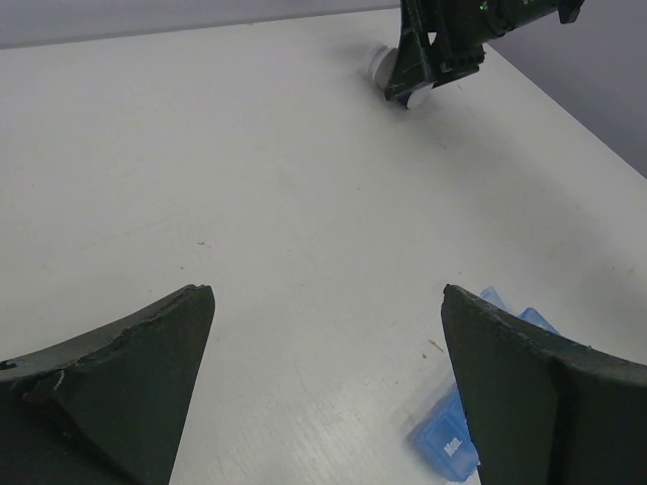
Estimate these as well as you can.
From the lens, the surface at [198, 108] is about 419 millimeters away.
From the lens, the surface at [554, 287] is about 410 millimeters away.
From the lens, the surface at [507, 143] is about 531 millimeters away.
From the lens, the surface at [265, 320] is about 311 millimeters away.
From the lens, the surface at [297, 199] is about 385 millimeters away.
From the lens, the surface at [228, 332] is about 299 millimeters away.
